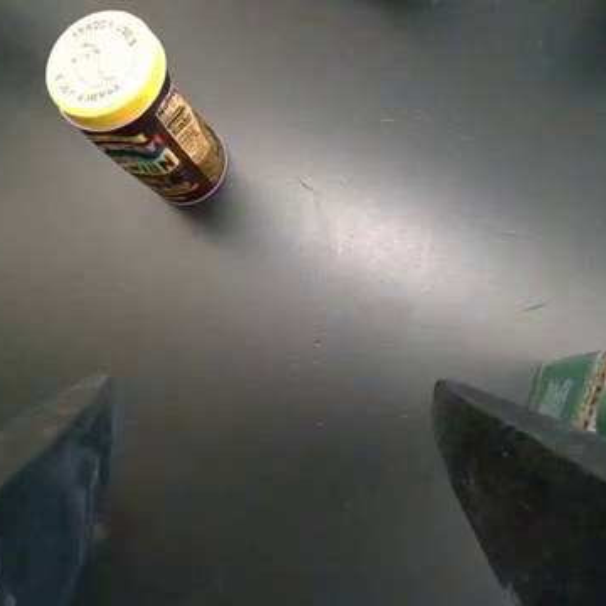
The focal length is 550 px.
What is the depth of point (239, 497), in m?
0.291
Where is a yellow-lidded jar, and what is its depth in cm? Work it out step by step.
Pixel: (115, 95)
Opposite edges: (95, 143), (172, 86)
Span in pixels = sqrt((172 - 95)**2 + (143 - 86)**2) = 96 px
Real span ~ 4.2 cm
Depth = focal length * real span / span in pixels = 550 * 4.2 / 96 = 24.1 cm
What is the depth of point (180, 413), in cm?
30.9
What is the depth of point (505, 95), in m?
0.283
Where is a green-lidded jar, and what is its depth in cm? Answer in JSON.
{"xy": [573, 377], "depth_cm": 20.2}
